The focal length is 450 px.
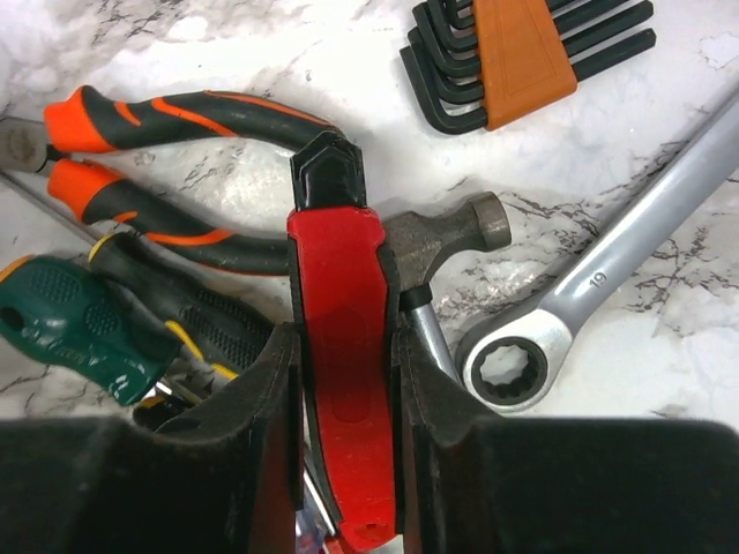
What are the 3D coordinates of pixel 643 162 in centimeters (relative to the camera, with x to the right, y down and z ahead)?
(9.7, -4.2, 16.0)

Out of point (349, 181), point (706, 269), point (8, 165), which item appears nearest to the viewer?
point (349, 181)

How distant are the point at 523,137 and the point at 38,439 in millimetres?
159

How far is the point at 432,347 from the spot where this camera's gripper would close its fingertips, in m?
0.030

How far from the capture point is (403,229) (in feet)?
0.500

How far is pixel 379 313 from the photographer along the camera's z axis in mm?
126

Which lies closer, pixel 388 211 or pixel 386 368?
pixel 386 368

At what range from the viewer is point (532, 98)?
145 millimetres

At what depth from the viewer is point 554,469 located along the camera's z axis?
0.031 meters

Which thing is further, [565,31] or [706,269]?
[706,269]

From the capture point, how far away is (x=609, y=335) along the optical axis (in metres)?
0.177

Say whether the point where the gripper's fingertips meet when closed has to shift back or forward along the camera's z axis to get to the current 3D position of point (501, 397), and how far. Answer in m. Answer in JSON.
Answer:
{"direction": "forward", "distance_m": 0.024}

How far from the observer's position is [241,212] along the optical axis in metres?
0.165

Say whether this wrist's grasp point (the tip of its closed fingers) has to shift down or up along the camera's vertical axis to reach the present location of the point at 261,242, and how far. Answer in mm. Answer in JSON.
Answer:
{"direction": "up", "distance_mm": 32}

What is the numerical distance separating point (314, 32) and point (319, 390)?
116 mm

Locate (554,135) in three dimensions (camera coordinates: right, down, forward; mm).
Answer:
(64, -50, 158)

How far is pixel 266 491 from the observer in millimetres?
70

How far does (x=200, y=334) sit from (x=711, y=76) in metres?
0.195

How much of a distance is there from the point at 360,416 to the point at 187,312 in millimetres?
69

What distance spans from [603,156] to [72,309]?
0.189 metres

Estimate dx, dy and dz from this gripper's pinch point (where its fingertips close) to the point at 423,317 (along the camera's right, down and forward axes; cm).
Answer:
(2.4, -0.6, 1.0)

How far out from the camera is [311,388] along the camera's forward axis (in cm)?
12.6

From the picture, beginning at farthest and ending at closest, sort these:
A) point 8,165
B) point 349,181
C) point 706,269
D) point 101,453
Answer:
point 706,269 > point 8,165 > point 349,181 > point 101,453

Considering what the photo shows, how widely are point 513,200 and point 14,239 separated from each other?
0.186m

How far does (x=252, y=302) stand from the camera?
17.4 cm

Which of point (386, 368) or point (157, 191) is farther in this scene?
point (157, 191)

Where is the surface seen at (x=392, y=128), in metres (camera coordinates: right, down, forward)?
(0.007, -0.052, 0.157)
